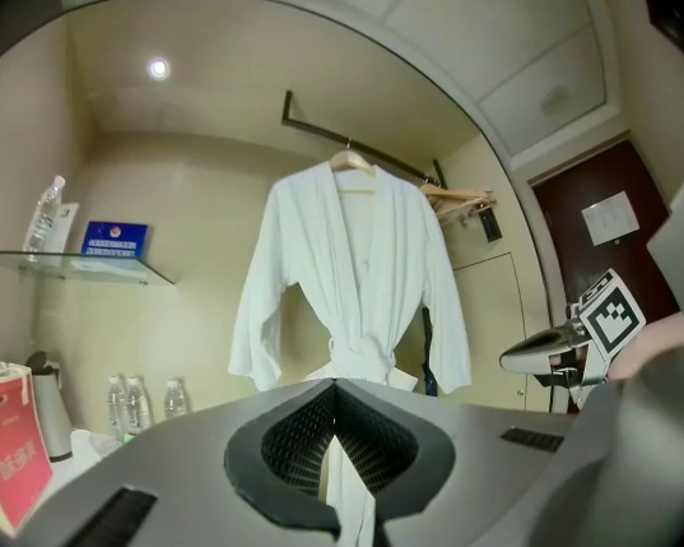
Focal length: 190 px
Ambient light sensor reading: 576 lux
Quick one: depth of point x=413, y=339? Tell me briefly.
Roughly 86.2 centimetres.

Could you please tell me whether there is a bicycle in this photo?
No, there is no bicycle in this photo.

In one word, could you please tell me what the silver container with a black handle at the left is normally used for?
Boiling

Find out if point x=218, y=135 is farther than 32 centimetres from the camera
(Y/N)
Y.

Please tell me the depth of point x=181, y=342 as seen from the camera. Tell me briefly.
Approximately 43.5 centimetres.

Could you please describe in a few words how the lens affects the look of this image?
Strong wide-angle, fisheye-like distortion.

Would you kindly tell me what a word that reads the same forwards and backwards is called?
A word that reads the same forwards and backwards is called a palindrome.

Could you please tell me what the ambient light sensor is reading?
The ambient light sensor is reading 576 lux.

